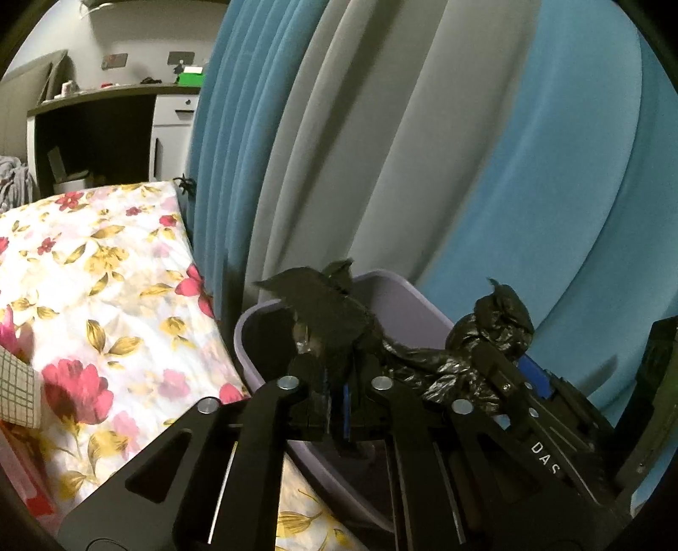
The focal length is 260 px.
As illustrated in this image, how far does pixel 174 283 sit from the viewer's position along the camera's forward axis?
24.6 cm

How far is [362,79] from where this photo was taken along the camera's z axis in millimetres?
255

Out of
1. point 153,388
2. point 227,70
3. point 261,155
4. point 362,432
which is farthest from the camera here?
point 227,70

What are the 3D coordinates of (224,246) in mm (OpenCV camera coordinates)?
(-267, -56, 576)

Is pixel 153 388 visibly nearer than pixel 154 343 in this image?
Yes

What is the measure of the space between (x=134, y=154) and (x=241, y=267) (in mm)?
1021

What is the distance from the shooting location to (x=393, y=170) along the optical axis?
0.28m

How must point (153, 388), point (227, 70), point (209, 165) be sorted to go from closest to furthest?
1. point (153, 388)
2. point (227, 70)
3. point (209, 165)

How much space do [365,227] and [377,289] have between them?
0.08m

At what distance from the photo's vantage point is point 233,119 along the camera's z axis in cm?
54.4

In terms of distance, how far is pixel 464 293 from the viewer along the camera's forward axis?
11.59 inches

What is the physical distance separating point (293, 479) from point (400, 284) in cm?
25.7

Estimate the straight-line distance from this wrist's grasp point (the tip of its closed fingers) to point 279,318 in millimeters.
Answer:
116

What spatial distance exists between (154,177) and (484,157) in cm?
130.8

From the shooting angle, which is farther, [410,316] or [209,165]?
[209,165]

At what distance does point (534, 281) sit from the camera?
21.2 centimetres

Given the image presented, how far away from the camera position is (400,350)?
0.14m

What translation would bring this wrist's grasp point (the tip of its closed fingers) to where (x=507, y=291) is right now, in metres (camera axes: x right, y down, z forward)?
(0.127, -0.019, 0.031)

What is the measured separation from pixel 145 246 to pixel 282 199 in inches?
8.07

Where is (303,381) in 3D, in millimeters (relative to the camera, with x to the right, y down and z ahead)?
(-11, 37, 80)

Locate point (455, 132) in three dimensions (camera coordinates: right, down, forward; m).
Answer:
(0.129, -0.149, 0.229)

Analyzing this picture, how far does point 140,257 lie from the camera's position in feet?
0.82

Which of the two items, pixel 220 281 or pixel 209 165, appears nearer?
pixel 220 281

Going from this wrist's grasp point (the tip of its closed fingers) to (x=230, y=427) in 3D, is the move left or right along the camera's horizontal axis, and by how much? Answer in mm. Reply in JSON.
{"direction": "left", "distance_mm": 32}

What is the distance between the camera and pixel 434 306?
307 mm

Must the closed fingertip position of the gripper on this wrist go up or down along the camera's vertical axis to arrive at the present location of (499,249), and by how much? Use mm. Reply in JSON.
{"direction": "up", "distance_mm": 57}

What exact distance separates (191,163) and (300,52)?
0.90 metres
